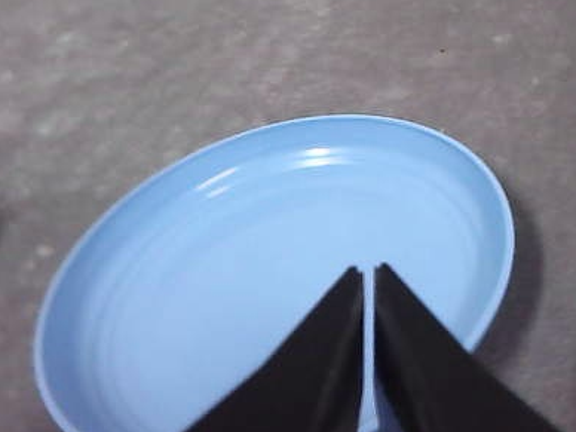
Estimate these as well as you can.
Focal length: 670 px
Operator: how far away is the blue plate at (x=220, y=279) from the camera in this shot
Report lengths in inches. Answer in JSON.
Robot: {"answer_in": 12.0}
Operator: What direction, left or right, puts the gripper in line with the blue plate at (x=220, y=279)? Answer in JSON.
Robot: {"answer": "left"}
